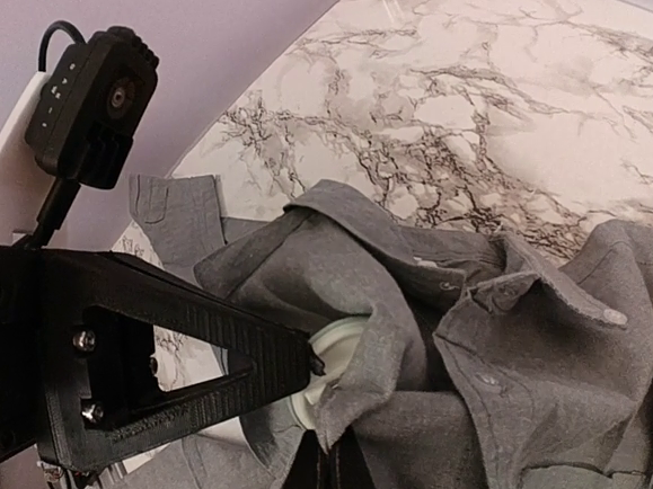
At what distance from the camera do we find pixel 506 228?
0.252 meters

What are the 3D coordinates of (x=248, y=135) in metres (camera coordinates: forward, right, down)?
(0.424, -0.088, -0.123)

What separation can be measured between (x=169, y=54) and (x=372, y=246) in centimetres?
44.9

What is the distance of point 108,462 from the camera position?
0.087 m

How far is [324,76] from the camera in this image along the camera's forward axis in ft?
1.345

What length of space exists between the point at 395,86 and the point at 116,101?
0.982ft

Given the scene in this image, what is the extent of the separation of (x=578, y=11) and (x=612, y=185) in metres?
0.216

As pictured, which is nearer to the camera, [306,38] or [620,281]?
[620,281]

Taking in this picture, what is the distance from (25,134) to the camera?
0.315 ft

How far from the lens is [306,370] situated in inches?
4.04

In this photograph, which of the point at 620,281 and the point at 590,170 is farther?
the point at 590,170

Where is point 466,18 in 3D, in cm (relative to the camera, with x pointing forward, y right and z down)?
(35.4, 15.2, -24.4)

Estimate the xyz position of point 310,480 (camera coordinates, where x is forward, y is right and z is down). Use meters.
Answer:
(0.067, -0.003, 0.047)

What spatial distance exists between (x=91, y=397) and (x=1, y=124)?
459 mm

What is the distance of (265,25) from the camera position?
0.507 m

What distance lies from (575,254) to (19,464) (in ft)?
2.388

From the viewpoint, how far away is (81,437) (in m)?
0.085

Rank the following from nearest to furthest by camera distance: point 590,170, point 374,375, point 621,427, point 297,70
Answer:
point 374,375, point 621,427, point 590,170, point 297,70

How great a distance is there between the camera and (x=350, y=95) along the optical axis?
0.378 m

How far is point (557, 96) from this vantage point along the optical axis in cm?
27.2

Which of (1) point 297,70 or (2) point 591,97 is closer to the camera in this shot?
(2) point 591,97

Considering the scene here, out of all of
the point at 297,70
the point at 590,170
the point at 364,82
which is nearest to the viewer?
the point at 590,170

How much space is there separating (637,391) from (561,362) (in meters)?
0.047
